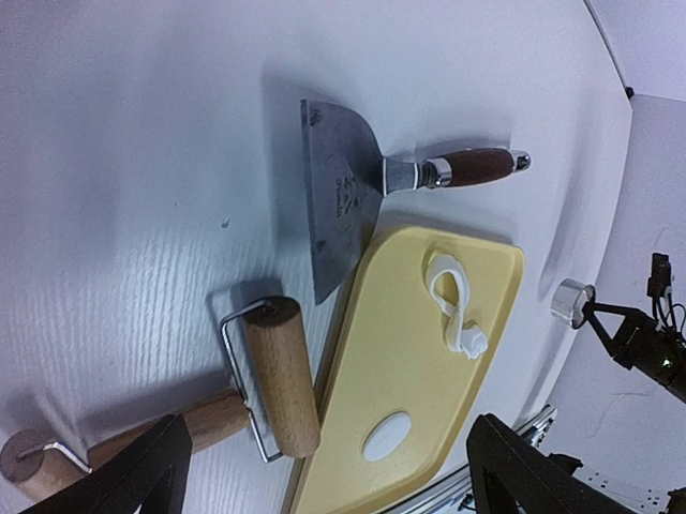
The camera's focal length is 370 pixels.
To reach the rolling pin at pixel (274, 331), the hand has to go left.
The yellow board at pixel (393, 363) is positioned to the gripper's right.
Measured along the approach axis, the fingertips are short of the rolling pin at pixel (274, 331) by 7.2 cm.
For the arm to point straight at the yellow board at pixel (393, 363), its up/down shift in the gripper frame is 10.9 cm down.
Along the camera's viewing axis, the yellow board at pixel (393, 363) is 27.2 cm out.
